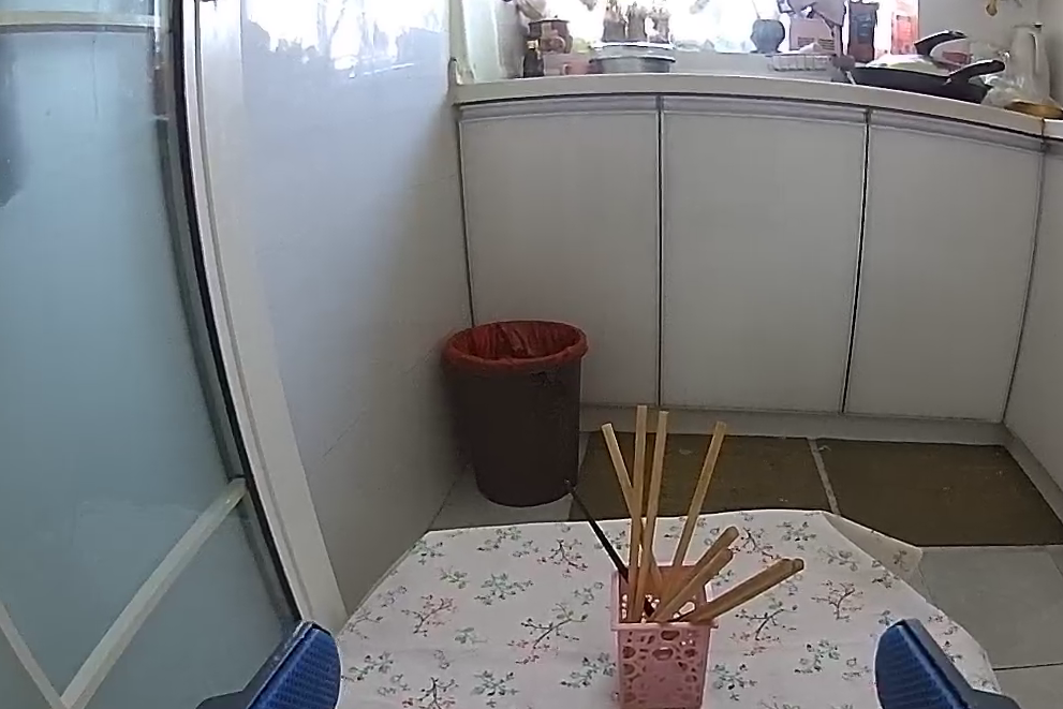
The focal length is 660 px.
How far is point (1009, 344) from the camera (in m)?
1.26
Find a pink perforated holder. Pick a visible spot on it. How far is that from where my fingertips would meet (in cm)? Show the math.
Where the fingertips would meet: at (611, 619), depth ≈ 13.1 cm
Pink perforated holder: at (662, 662), depth ≈ 48.3 cm
Ahead = object depth - fingertip depth = 48.3 - 13.1 = 35.2 cm
Right of the fingertips ≈ 3.8 cm
Down from the fingertips ≈ 12.8 cm
Straight-line distance = sqrt(ahead^2 + right^2 + down^2) = sqrt(35.2^2 + 3.8^2 + 12.8^2) = 37.6 cm
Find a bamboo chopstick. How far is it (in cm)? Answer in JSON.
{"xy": [781, 570], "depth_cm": 37.9}
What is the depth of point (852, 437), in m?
1.43
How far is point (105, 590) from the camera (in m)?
0.32
